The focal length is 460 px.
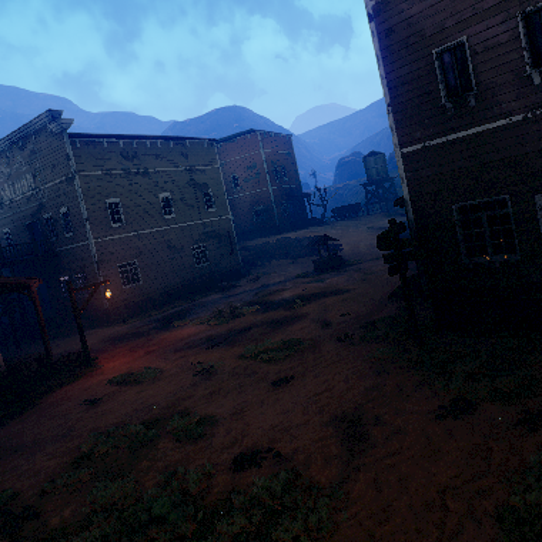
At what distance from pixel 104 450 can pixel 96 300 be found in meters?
19.5

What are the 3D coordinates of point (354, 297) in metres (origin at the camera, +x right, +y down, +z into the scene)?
(3.59, 1.06, 19.29)

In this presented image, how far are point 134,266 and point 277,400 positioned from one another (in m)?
20.8

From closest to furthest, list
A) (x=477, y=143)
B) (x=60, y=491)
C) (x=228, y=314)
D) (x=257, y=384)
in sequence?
1. (x=60, y=491)
2. (x=477, y=143)
3. (x=257, y=384)
4. (x=228, y=314)

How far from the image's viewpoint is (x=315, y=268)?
30.5 meters

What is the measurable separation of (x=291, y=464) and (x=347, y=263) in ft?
79.6

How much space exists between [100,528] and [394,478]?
14.5ft

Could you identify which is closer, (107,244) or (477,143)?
(477,143)

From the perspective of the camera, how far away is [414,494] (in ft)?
20.2

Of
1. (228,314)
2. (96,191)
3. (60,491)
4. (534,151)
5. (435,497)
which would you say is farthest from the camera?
(96,191)

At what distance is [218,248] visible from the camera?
115 feet

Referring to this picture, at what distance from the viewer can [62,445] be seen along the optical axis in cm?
1108

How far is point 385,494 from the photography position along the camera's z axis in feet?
20.7

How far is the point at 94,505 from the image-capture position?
810 cm

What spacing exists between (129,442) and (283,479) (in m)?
4.24

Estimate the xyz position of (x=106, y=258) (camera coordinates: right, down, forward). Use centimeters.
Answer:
(-974, -83, 2792)

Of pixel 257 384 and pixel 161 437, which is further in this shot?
pixel 257 384

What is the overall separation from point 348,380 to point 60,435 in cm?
713

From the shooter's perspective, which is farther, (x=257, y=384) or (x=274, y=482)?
(x=257, y=384)

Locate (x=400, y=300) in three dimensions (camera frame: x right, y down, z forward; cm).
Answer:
(488, 105, 1698)

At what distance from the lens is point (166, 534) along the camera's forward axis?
659 centimetres

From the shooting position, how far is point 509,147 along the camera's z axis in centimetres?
996

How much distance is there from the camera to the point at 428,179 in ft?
38.1
